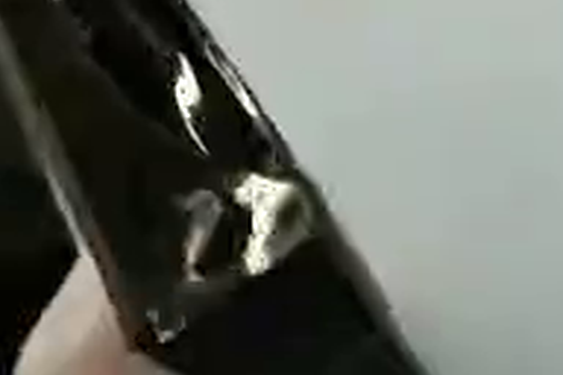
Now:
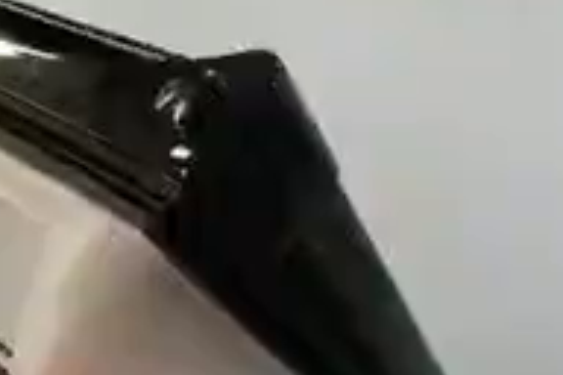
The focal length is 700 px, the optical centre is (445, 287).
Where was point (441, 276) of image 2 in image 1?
[560, 217]
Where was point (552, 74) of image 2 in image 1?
out of view
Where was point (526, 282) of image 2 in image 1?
out of view
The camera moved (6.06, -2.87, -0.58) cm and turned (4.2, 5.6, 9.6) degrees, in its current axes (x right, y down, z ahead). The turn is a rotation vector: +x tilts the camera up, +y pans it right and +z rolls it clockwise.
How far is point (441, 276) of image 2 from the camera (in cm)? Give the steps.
In image 1: (560, 217)
Lens distortion: small
With the camera's turn undone = (560, 217) rotated by (-4.2, -5.6, -9.6) degrees = (482, 257)
Disparity in x = 482 - 441 = 41 px
Pixels from centre = 482 - 445 = 37 px
Depth = (focal length * move right - pixels from centre * move ahead) / disparity = (700 * 6.06 - 37 * (-0.58)) / 41 = (4242 - (-21.46)) / 41 = 4263.46 / 41 = 104.0 cm
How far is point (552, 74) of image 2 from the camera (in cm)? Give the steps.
In image 1: out of view, so can't triangulate
Estimated depth ≈ 118.6 cm
